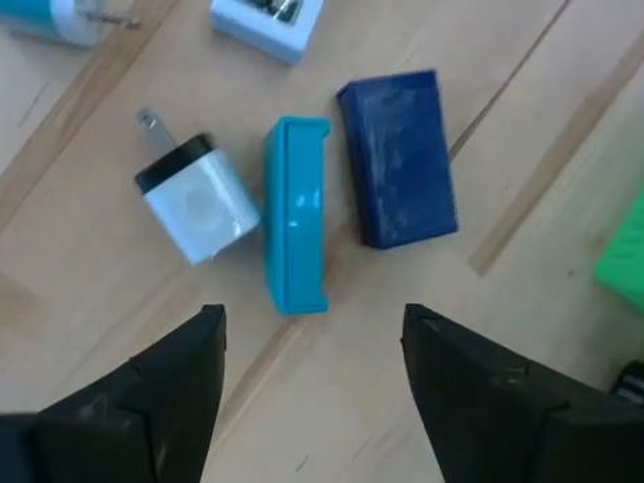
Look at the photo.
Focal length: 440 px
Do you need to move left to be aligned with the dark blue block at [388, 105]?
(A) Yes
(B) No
(B) No
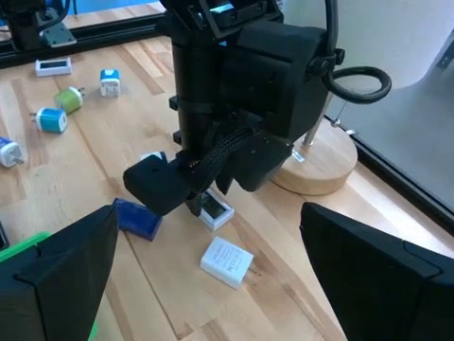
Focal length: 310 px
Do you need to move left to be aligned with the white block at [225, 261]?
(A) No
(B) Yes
(A) No
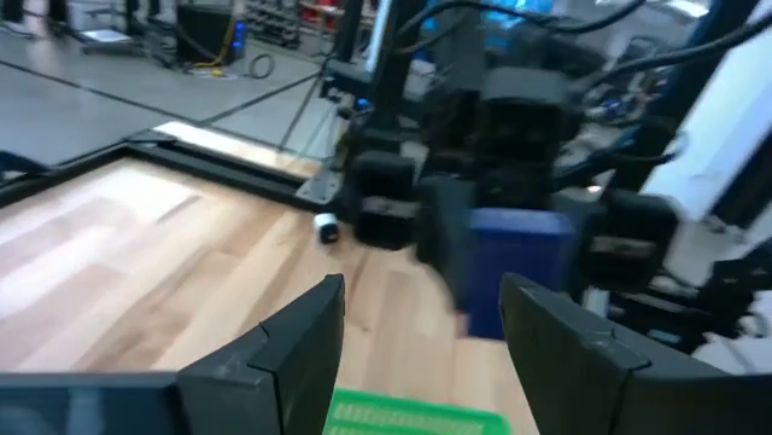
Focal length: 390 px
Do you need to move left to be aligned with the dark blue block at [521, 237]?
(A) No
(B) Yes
(A) No
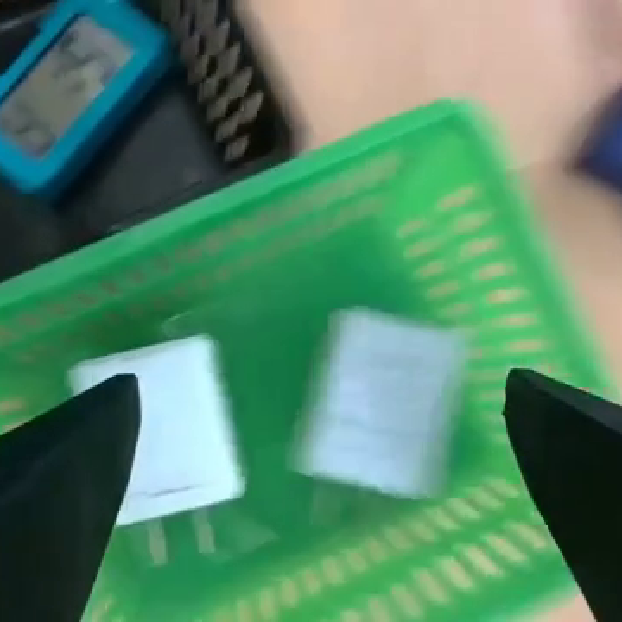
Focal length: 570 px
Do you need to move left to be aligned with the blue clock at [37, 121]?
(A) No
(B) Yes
(B) Yes
